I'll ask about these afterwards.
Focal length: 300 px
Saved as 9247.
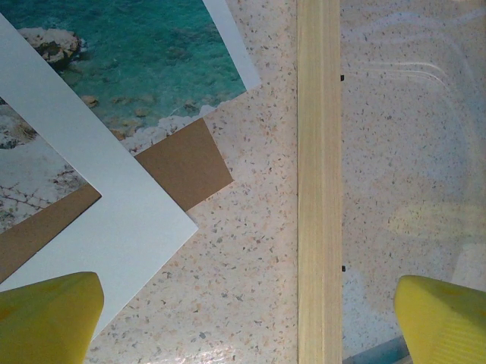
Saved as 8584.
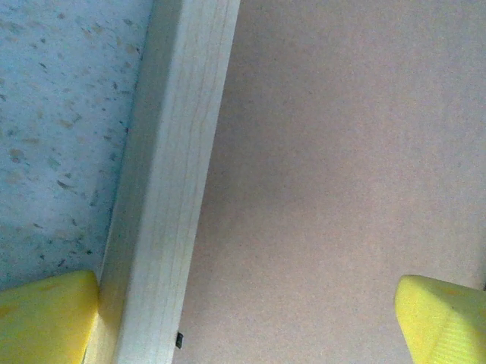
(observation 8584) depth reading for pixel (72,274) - 8.6 cm
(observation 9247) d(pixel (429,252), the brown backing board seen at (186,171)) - 28.0 cm
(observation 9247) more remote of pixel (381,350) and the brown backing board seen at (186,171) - pixel (381,350)
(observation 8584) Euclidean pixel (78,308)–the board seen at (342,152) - 15.0 cm
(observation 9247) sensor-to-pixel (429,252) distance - 30.9 cm
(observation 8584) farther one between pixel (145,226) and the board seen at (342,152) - the board seen at (342,152)
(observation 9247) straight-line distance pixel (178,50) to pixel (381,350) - 29.7 cm
